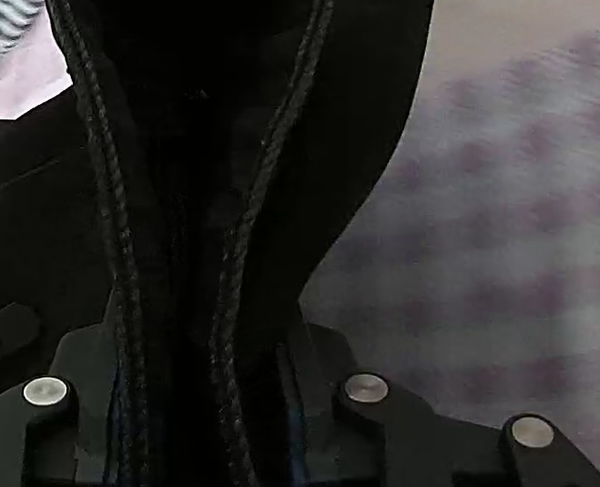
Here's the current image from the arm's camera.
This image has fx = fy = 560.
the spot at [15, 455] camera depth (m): 0.065
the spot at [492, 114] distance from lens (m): 0.200
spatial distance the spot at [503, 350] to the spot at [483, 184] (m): 0.060
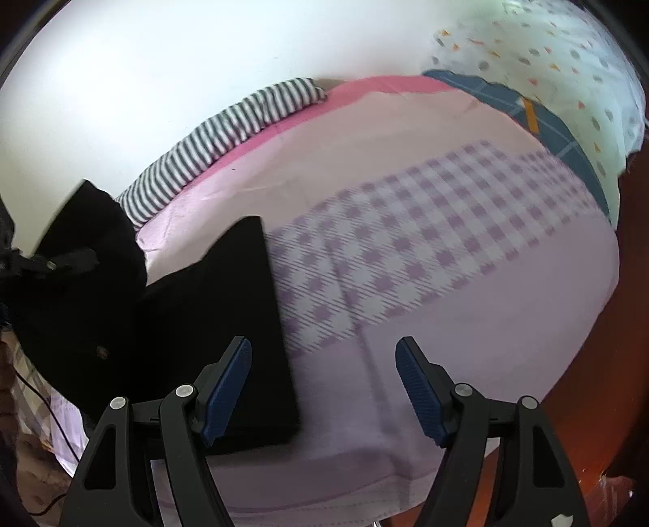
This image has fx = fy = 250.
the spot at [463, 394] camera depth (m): 0.067
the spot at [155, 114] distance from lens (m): 0.401
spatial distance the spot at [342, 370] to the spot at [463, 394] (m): 0.097
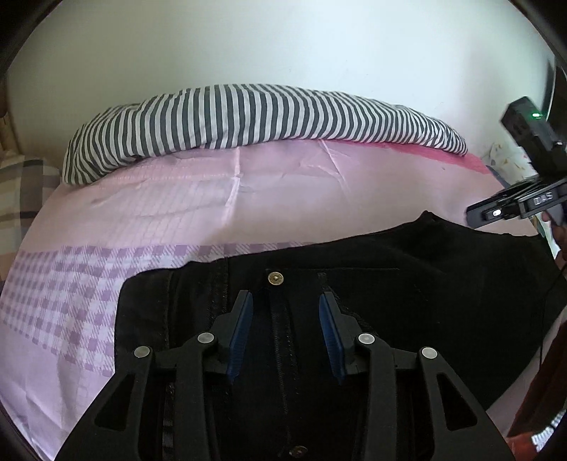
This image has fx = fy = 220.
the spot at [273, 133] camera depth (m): 0.333
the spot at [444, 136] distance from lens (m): 0.414
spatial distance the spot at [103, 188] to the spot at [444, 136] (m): 0.765
